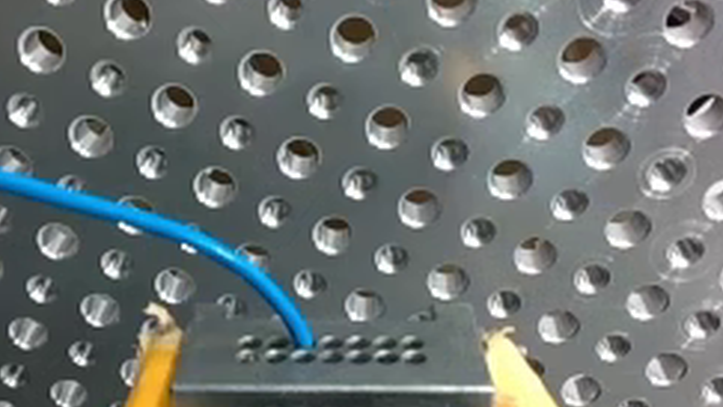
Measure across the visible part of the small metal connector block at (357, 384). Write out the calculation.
Physical size: about 3.9 cm
Endpoints: (173, 389), (488, 381)
Apparent size = sqrt((488 - 173)^2 + (389 - 381)^2) = 315 px
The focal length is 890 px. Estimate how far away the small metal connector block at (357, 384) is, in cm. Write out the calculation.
Depth = focal length * physical size / apparent size = 890 * 3.9 / 315 = 11.0 cm
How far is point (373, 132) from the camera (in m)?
0.189
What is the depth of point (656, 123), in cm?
18.1
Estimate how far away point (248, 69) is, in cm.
18.4
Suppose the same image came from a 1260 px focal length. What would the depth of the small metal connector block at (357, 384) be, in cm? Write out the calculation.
Depth = focal length * physical size / apparent size = 1260 * 3.9 / 315 = 15.6 cm
